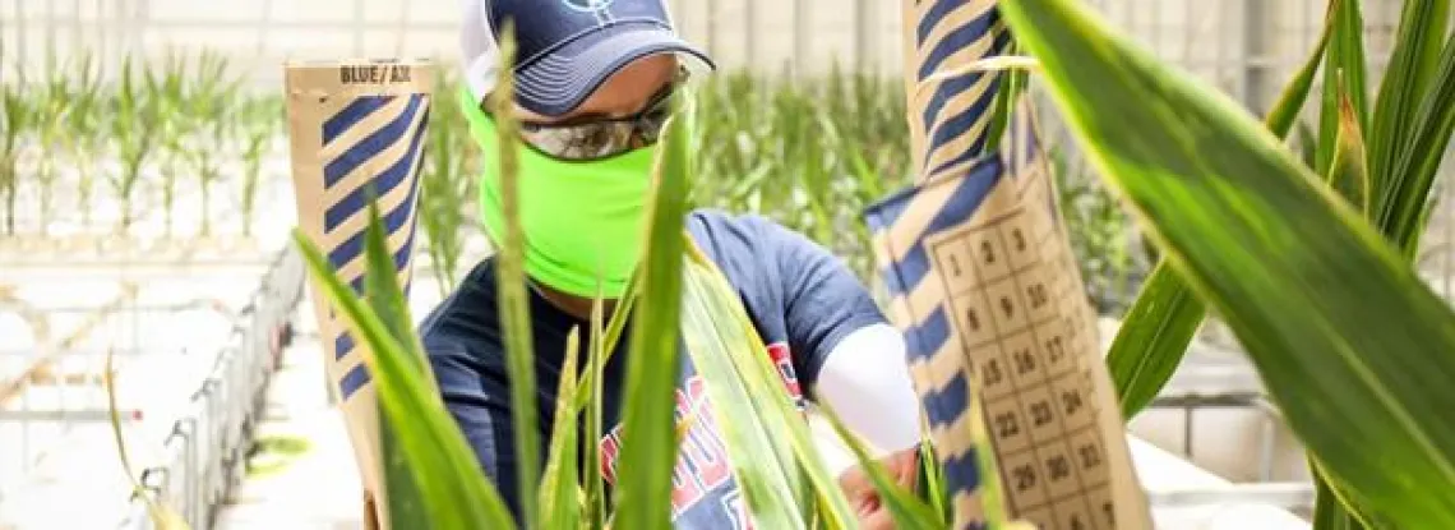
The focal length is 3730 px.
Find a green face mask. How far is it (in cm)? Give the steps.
Pixel: (569, 211)
Opposite edges: (461, 105), (636, 262)
Size in the image = √((636 - 461)² + (262 - 105)²) = 235 px
Real size ≈ 22.1 cm
Depth = focal length · real size / size in the image = 3730 · 22.1 / 235 = 350.8 cm
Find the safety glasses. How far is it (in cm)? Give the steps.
Pixel: (603, 130)
Opposite edges: (531, 147), (671, 113)
Size in the image = √((671 - 531)² + (147 - 113)²) = 144 px
Real size ≈ 13.2 cm
Depth = focal length · real size / size in the image = 3730 · 13.2 / 144 = 341.9 cm
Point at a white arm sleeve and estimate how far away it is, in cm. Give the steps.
Pixel: (872, 387)
Opposite edges: (851, 332), (896, 450)
Size in the image = √((896 - 851)² + (450 - 332)²) = 126 px
Real size ≈ 11.9 cm
Depth = focal length · real size / size in the image = 3730 · 11.9 / 126 = 352.3 cm
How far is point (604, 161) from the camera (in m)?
3.425
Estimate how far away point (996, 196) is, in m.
1.970
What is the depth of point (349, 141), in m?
2.648
